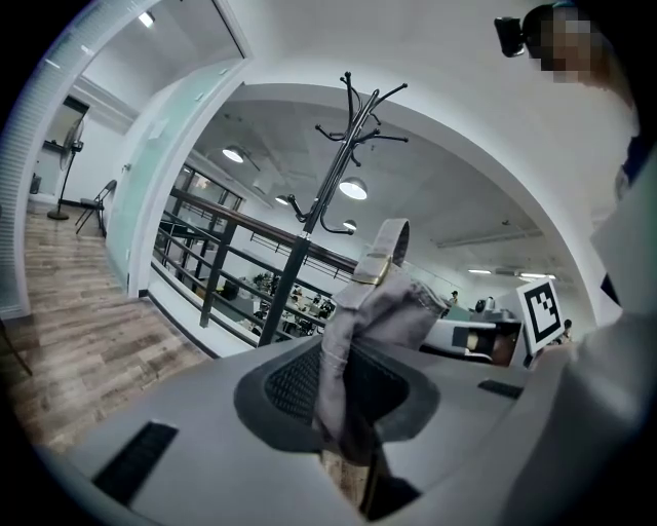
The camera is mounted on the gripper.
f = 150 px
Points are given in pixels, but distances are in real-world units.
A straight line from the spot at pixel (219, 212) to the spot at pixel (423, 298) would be 122.8 cm long.
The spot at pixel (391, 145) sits 238.2 cm from the camera.
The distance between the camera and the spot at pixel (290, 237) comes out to 87.8 cm.
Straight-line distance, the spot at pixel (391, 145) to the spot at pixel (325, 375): 340.4 cm.
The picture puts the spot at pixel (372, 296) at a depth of 9.5 cm.
